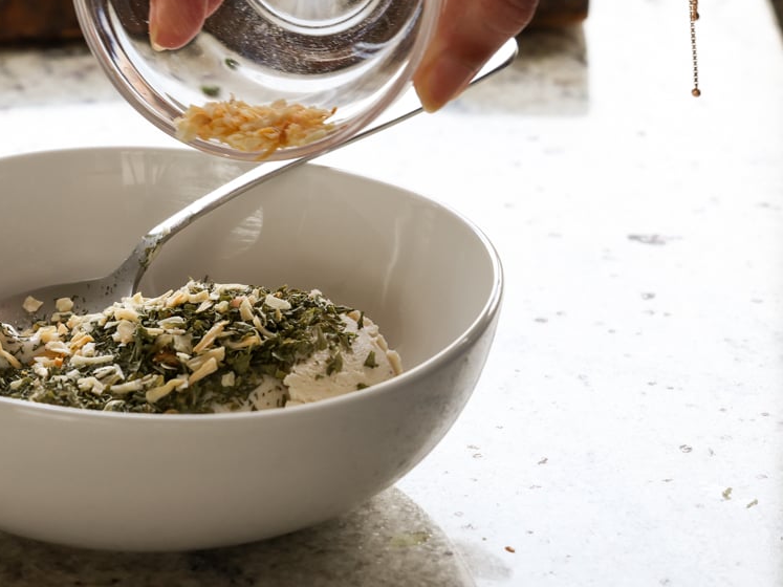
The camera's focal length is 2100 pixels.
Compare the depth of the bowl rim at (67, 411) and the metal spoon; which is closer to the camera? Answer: The bowl rim
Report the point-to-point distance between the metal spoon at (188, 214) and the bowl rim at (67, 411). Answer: 10.9cm
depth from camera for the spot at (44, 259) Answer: 49.2cm
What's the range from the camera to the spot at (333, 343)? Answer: 42.8cm
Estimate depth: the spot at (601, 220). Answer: 57.2cm
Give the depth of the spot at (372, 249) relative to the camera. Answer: 47.0cm
